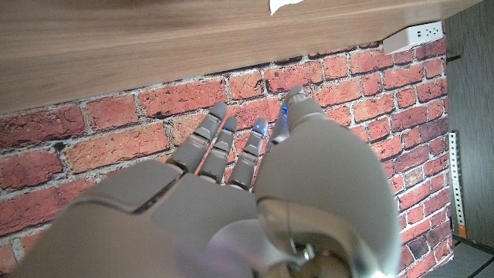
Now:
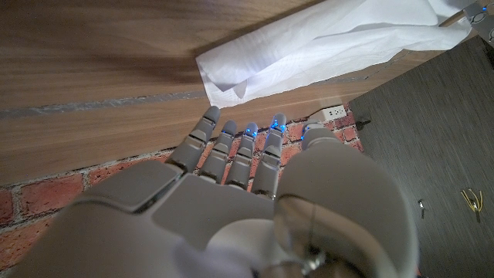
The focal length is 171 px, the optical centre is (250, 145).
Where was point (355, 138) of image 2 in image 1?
[440, 75]
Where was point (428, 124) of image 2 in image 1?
out of view
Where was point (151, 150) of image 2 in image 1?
[195, 74]
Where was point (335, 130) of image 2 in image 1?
[414, 62]
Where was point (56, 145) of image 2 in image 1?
[101, 52]
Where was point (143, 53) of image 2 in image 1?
out of view
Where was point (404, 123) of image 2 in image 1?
out of view
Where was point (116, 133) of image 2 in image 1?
[157, 39]
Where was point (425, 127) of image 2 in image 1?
out of view
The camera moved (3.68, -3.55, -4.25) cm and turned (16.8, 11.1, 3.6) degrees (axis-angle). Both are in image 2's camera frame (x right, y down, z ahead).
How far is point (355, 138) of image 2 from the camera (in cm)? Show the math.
Same point in image 1: (440, 75)
Lens distortion: small, but non-square pixels can throw off triangulation
Depth: about 87.5 cm
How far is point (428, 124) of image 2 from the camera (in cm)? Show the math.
Same point in image 1: out of view, so can't triangulate
Depth: about 138.7 cm
